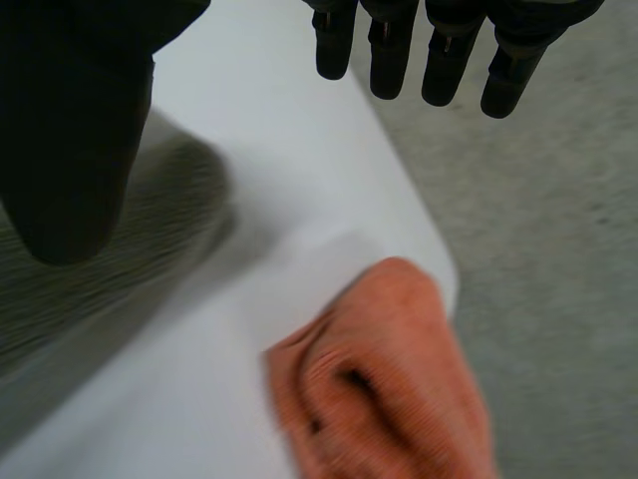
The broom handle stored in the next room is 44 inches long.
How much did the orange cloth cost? Can't tell from the photo
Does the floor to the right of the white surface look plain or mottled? Mottled
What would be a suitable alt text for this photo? A folded orange cloth and a fuzzy grey item rest on a white surface beneath black robotic fingers.
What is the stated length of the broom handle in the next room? The broom handle is stated to be 44 inches long.
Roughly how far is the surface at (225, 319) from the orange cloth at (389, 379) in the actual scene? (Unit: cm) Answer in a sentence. The vector from the surface at (225, 319) to the orange cloth at (389, 379) has a length of 9.5 cm.
